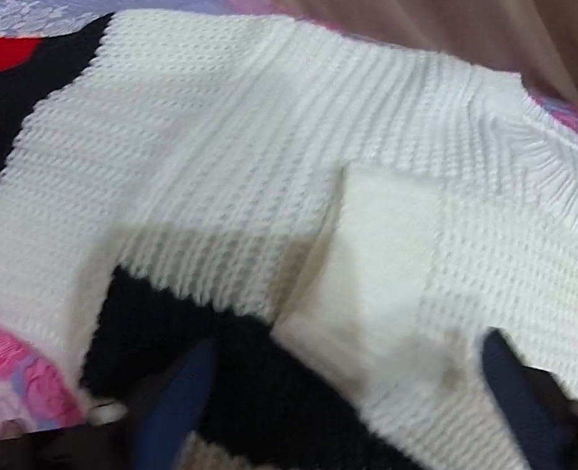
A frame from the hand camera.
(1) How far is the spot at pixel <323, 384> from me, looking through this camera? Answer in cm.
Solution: Roughly 11.8 cm.
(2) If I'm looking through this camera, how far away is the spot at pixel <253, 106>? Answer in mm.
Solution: Roughly 162 mm.
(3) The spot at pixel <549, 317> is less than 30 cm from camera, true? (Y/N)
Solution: Y.
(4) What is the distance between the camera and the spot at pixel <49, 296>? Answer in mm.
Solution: Roughly 119 mm.
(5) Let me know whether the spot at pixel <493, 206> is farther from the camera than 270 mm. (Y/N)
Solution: N.
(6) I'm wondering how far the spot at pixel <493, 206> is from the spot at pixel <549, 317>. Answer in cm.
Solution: Roughly 5.4 cm.
